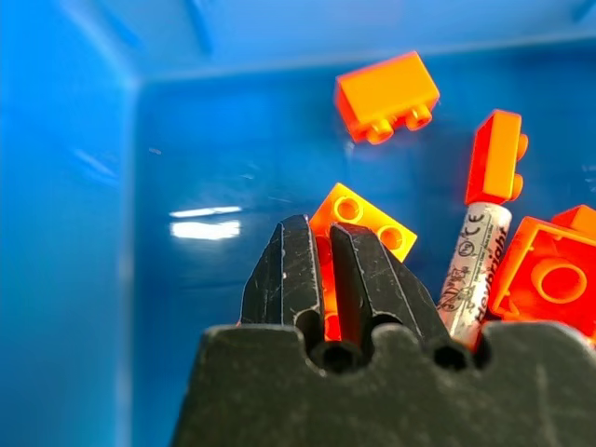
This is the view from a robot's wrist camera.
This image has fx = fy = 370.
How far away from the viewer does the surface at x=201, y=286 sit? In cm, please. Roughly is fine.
14 cm

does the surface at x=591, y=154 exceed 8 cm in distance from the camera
yep

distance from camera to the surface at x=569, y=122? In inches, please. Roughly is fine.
6 in

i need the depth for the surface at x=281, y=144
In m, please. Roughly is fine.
0.15 m

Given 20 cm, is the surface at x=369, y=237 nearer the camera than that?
yep

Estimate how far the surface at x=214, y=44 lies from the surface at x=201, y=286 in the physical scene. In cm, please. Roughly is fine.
10 cm

